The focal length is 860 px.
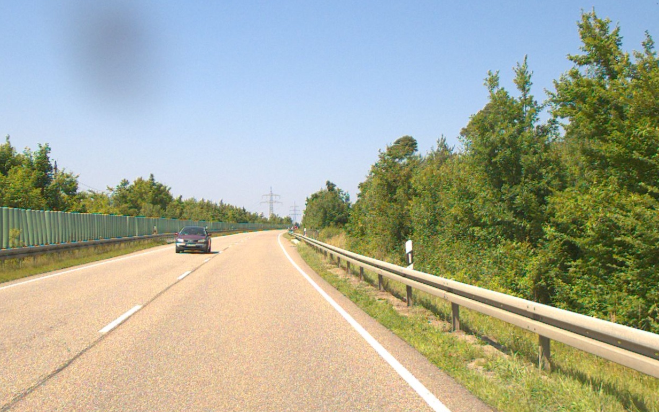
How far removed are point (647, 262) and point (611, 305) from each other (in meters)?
1.68

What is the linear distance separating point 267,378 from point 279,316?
19.4 feet

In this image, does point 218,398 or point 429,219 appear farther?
point 429,219

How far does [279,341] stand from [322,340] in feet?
1.84

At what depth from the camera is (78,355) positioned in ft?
32.5

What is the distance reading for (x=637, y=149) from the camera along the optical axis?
617 inches

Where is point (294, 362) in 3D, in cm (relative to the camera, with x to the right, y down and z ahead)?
(-40, 168, 969)

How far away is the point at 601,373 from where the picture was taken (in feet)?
30.1

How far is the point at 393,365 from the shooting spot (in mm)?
9562

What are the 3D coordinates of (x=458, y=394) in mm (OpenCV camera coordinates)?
(1171, 1643, 7945)

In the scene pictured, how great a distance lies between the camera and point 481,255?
947 inches

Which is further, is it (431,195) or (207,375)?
(431,195)

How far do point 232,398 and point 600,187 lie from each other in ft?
35.6

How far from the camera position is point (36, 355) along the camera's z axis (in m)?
9.74

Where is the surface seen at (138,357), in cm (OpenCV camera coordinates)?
(-220, 166, 977)

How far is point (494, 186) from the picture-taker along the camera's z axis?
22.1 meters

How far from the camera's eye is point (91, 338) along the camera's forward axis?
11292mm

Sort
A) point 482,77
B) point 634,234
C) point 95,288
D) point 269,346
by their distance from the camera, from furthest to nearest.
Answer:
1. point 482,77
2. point 95,288
3. point 634,234
4. point 269,346

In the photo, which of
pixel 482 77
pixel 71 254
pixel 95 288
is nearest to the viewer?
pixel 95 288

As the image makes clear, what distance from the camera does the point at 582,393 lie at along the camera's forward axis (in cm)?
769

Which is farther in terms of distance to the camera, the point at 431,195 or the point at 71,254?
the point at 71,254

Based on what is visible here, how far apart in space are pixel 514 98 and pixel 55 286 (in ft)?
39.8

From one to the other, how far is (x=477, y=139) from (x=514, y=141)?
1125 mm
